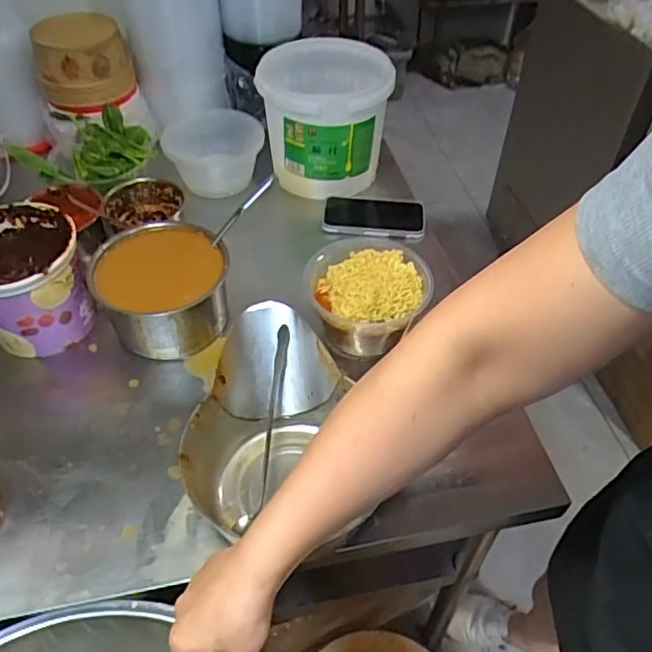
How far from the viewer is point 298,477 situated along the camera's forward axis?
16.04 inches

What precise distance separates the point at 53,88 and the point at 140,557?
0.894 metres

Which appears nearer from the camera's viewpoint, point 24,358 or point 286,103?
point 24,358

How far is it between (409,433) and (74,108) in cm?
106.2

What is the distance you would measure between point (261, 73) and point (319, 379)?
489 mm

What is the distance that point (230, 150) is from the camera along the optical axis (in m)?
1.132

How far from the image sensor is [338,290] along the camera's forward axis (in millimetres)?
761

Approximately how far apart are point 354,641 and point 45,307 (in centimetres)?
74.5

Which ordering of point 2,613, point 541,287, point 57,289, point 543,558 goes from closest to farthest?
point 541,287 < point 2,613 < point 57,289 < point 543,558

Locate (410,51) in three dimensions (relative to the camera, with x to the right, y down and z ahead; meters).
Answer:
(0.371, -1.212, 2.644)

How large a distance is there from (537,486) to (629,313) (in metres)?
0.385

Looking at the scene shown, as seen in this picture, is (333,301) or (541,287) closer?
(541,287)

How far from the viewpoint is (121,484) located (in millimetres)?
666

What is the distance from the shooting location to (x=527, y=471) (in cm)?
64.3

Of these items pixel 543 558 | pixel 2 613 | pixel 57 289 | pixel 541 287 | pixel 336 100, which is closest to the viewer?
pixel 541 287

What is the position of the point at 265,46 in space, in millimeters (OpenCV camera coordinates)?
(-107, -492, 1053)

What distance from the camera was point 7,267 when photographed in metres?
0.776

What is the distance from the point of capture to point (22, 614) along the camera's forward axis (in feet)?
1.883

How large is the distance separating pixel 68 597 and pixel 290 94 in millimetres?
742

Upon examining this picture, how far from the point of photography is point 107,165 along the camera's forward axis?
1022 millimetres

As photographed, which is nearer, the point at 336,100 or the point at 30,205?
the point at 30,205

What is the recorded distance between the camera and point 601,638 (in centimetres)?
50.3

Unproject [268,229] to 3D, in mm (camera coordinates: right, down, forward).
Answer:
(-94, -158, 977)
